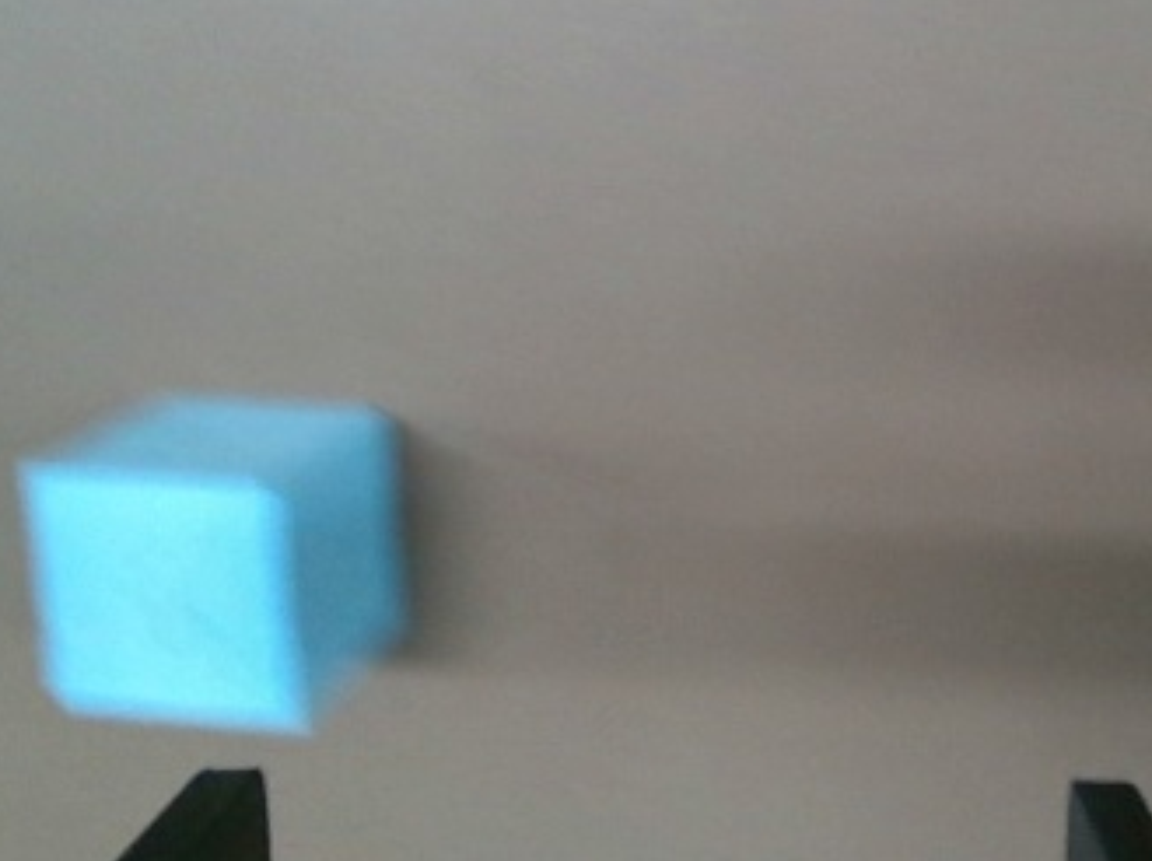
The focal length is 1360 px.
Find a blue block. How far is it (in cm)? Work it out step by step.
Pixel: (211, 533)
Edge pixels: (33, 563), (400, 563)
Size in the image = 400 - 33 = 367 px
Actual size ~ 8.6 cm
Distance = focal length * actual size / size in the image = 1360 * 8.6 / 367 = 31.9 cm
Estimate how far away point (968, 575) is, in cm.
34.3
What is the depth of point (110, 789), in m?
0.390
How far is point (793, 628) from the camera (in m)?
0.352
